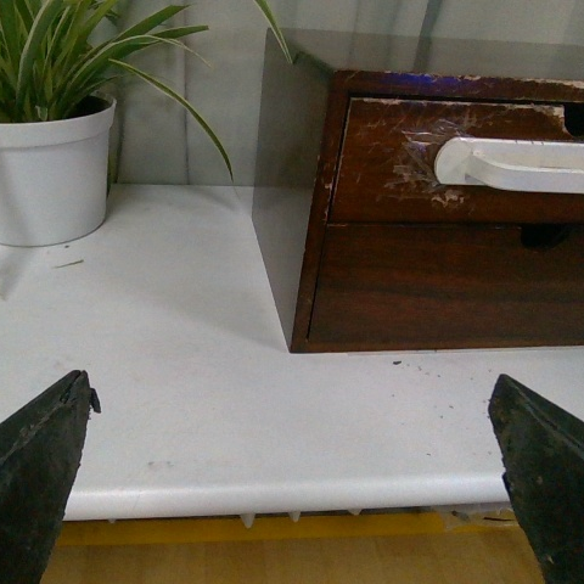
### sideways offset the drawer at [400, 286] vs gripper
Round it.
right: 4 in

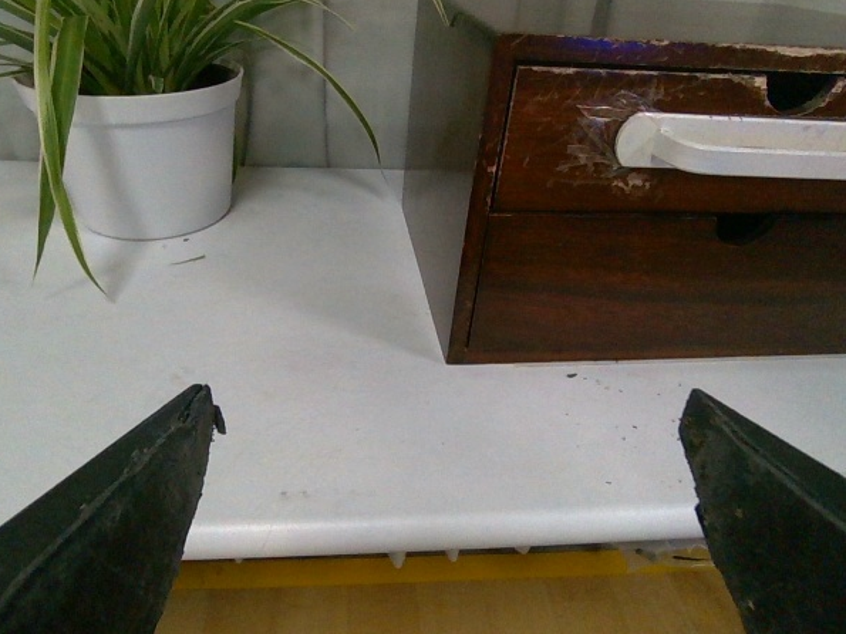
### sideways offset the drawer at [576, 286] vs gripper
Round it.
right: 4 in

